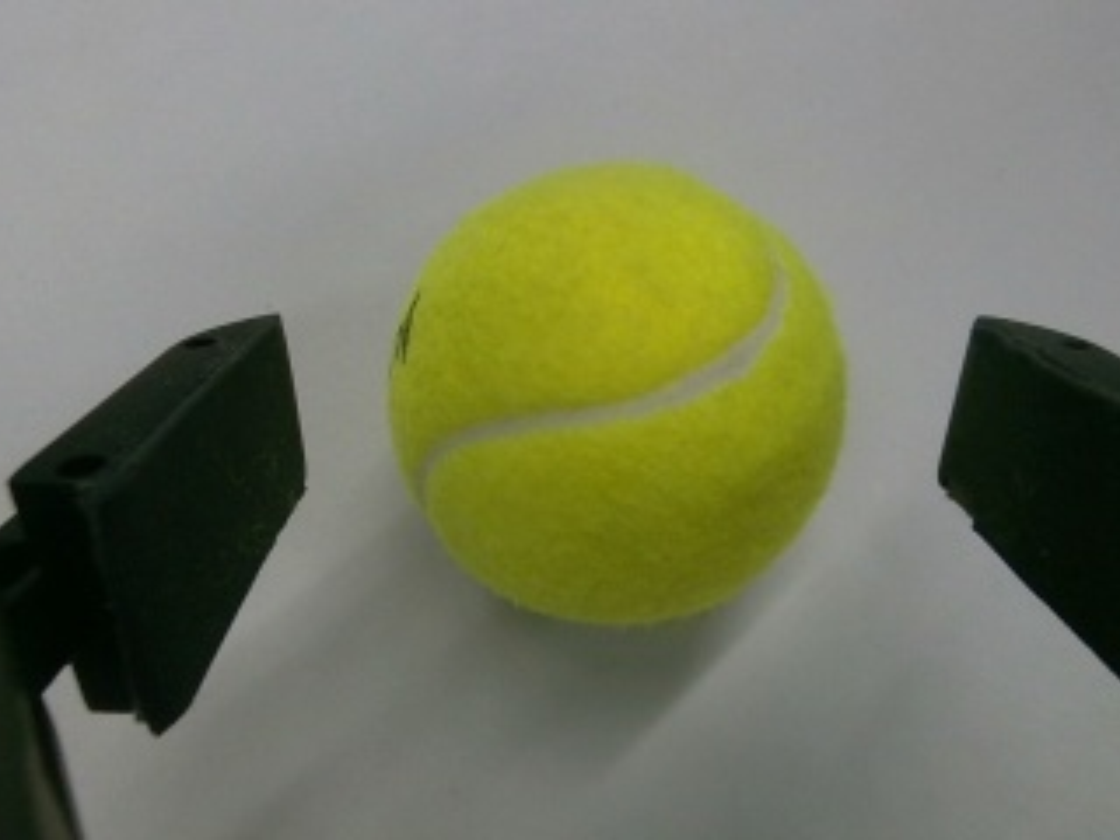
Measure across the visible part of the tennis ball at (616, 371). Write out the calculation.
Real size ≈ 5.9 cm
Endpoints: (616, 166), (616, 624)
Size in the image = 624 − 166 = 458 px
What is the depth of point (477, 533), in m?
0.096
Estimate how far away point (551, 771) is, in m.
0.123
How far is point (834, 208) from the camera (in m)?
0.176
